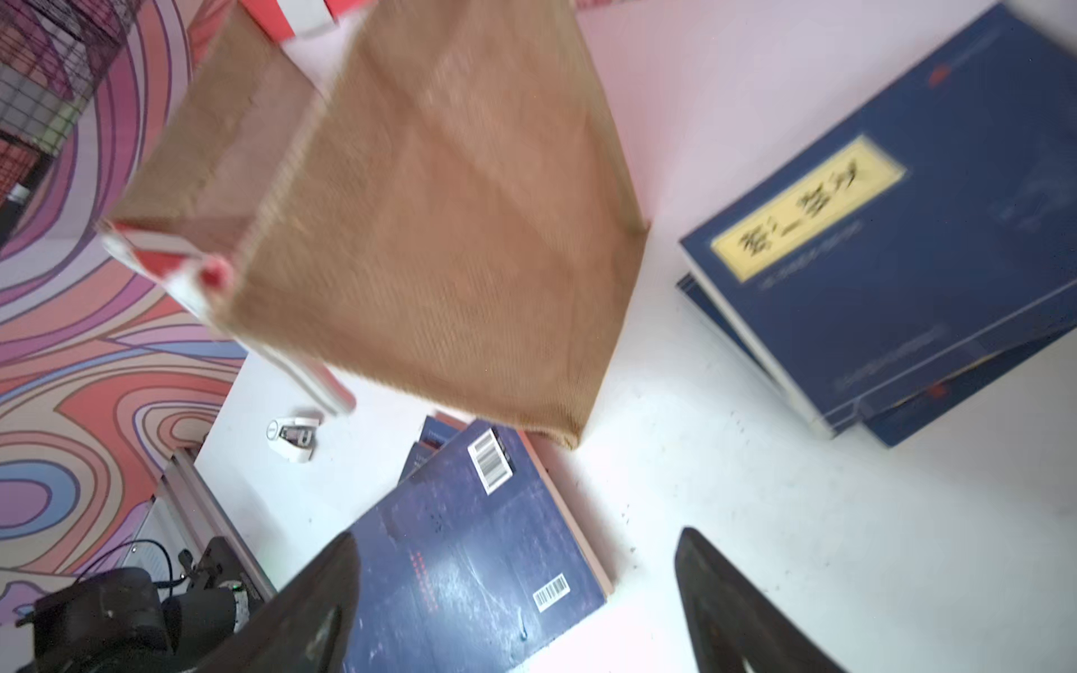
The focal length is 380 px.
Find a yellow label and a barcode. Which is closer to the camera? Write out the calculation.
Yellow label: pixel (858, 174), depth ≈ 21.5 cm
Barcode: pixel (491, 466), depth ≈ 30.1 cm
Compare the depths: 21.5 < 30.1
Closer: yellow label
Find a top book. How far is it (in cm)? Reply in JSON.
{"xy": [892, 262], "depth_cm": 19.8}
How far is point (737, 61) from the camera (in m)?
0.342
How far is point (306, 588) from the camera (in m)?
0.072
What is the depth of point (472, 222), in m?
0.158
